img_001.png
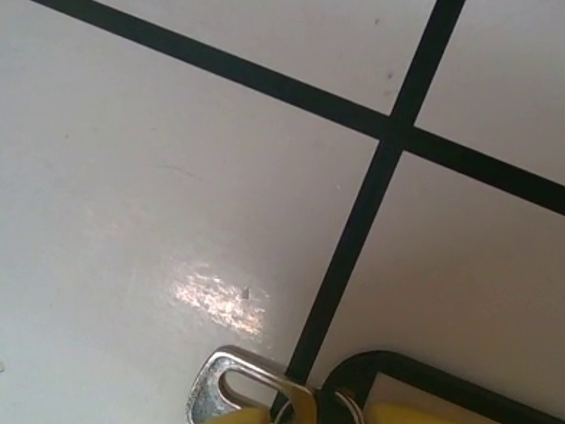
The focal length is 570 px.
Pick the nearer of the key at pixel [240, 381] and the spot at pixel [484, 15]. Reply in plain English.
The spot at pixel [484, 15], I think.

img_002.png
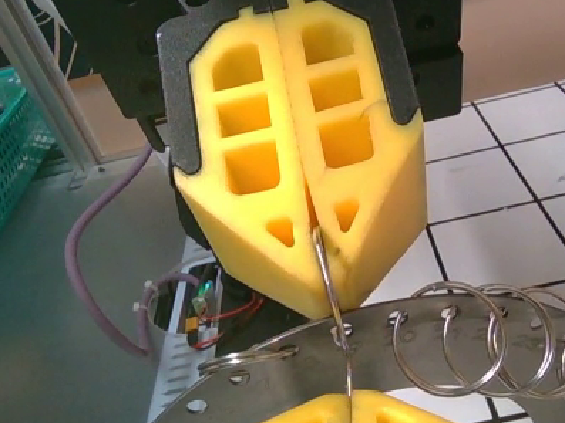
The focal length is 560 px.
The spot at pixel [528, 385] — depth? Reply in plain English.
Estimated at 11.2 centimeters.

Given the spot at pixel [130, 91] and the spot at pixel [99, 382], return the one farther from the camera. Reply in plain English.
The spot at pixel [99, 382] is more distant.

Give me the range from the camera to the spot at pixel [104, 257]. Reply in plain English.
Looks like 58.9 centimeters.

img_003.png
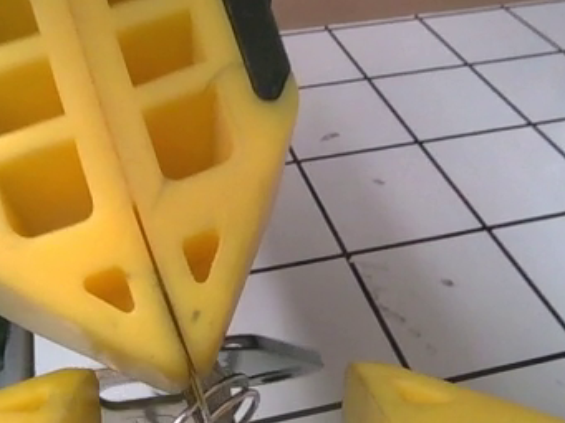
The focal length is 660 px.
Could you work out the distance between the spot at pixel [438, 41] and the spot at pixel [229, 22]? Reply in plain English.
Roughly 60.7 centimeters.

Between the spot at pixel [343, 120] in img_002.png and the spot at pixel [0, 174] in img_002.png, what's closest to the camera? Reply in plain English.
It's the spot at pixel [343, 120] in img_002.png.

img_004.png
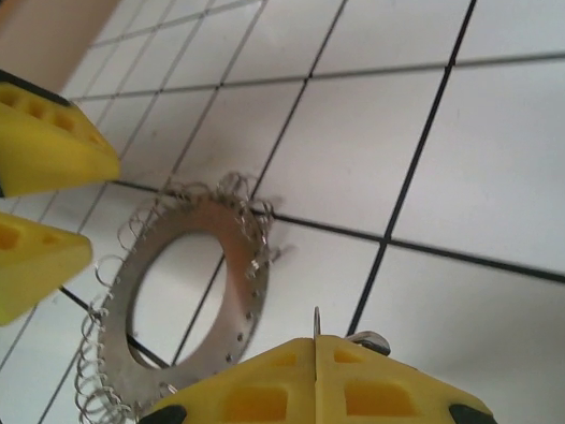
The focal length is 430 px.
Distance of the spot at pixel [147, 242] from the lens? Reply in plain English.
Close to 30.9 centimeters.

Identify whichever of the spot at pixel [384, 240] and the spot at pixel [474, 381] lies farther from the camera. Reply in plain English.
The spot at pixel [384, 240] sits farther back.

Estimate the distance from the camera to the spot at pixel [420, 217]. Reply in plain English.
It's about 18.6 centimeters away.

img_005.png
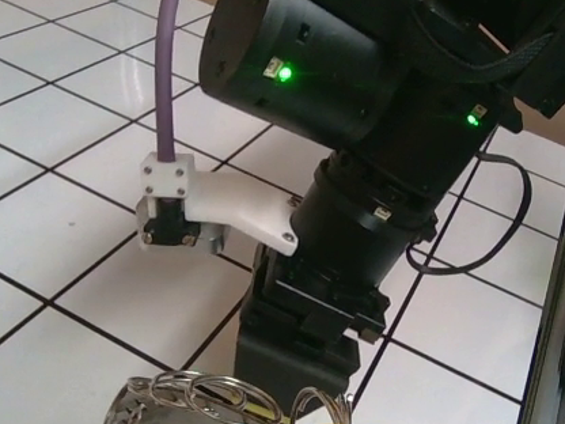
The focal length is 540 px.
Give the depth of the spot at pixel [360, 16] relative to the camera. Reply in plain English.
18.4 centimeters, roughly.

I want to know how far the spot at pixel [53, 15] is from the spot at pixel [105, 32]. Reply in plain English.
6.9 centimeters

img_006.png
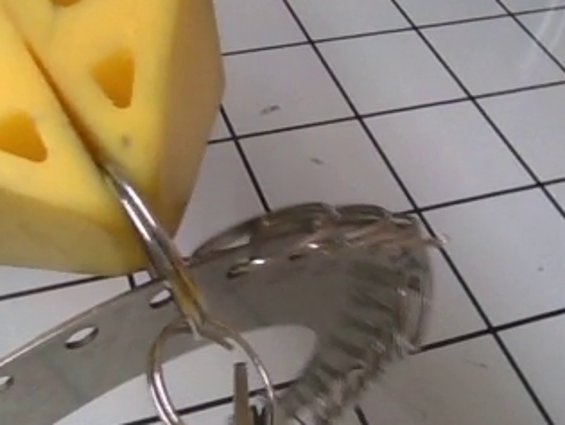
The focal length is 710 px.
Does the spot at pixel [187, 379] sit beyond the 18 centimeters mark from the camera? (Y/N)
Y

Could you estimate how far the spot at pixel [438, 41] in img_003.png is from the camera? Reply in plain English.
65.4 centimeters from the camera.

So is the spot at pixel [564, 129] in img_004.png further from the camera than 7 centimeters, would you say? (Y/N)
Y

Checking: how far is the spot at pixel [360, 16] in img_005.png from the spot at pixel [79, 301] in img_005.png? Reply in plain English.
Just about 26.4 centimeters.

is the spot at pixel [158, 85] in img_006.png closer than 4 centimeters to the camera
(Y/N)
N

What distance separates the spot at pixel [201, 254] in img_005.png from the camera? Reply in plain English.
I'd estimate 40.2 centimeters.

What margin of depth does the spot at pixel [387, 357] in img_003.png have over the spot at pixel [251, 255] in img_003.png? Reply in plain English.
Close to 28.9 centimeters.

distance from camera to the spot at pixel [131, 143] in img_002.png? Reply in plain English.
Approximately 77.2 centimeters.

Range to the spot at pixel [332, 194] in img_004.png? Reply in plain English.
The depth is 22.4 centimeters.

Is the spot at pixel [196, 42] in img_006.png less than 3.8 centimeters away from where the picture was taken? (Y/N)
N

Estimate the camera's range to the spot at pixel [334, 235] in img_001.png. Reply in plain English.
About 9.3 centimeters.

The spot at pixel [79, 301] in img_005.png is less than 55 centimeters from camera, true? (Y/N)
Y

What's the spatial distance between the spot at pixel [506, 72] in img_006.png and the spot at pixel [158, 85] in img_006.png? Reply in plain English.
About 58.1 centimeters, straight-line.

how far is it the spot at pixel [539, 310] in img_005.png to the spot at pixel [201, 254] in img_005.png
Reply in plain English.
I'd say 26.5 centimeters.

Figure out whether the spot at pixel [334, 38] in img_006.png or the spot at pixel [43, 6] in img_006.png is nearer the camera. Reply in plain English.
The spot at pixel [43, 6] in img_006.png is closer to the camera.

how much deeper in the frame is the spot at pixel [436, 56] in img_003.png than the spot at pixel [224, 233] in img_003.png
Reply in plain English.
54.9 centimeters behind.

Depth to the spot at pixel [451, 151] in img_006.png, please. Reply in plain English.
Maybe 53.8 centimeters.

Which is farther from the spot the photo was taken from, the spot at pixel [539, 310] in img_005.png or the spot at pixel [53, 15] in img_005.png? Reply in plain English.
The spot at pixel [53, 15] in img_005.png sits farther back.

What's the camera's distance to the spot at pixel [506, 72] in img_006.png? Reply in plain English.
Close to 61.2 centimeters.

